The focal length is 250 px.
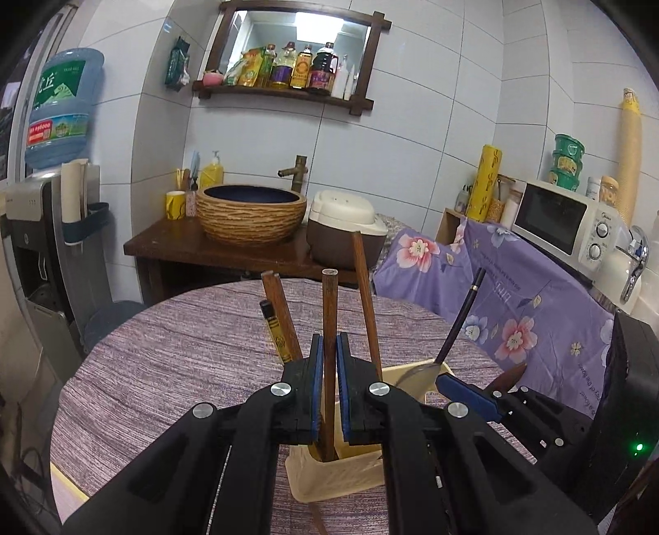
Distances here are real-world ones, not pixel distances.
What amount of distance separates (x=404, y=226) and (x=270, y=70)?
0.832 m

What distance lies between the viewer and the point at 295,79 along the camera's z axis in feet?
2.477

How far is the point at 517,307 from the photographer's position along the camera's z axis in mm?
642

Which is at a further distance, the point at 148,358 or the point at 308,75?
the point at 308,75

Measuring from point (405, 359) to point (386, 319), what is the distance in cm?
11.5

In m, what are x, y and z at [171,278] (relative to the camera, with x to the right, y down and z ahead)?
(-0.545, 0.009, 0.746)

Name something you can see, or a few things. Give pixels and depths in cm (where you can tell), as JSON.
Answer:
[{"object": "woven basin", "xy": [251, 214], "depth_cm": 65.5}, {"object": "water dispenser", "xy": [45, 230]}, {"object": "brown wooden chopstick", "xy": [330, 296], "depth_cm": 12.1}, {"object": "yellow lighter", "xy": [274, 329], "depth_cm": 13.6}]

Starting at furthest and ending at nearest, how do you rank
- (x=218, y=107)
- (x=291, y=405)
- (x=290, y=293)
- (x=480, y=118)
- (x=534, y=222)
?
(x=480, y=118) → (x=218, y=107) → (x=534, y=222) → (x=290, y=293) → (x=291, y=405)

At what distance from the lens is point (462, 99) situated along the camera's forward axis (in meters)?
0.893

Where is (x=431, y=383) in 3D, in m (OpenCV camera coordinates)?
(0.094, 0.101, 0.209)

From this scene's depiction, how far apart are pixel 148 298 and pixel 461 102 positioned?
5.396 feet

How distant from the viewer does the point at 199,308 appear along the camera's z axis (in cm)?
43.5

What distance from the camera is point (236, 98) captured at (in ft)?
2.697

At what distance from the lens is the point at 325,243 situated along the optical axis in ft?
2.219

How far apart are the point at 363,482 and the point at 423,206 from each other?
1187 millimetres

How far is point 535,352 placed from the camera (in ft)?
1.688

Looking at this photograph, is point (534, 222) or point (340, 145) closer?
point (534, 222)

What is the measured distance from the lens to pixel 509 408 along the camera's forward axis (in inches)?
4.55
